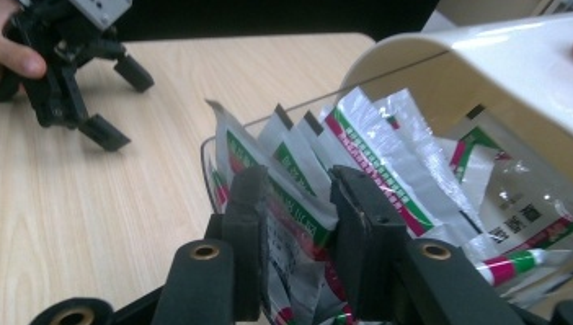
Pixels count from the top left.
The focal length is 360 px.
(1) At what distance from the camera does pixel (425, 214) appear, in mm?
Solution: 129
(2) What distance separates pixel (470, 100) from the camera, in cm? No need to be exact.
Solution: 19
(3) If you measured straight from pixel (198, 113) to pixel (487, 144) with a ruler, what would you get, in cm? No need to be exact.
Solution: 29
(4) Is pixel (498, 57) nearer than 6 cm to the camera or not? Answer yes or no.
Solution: no
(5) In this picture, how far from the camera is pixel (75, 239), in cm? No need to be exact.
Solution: 26
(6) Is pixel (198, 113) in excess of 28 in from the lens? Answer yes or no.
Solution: no
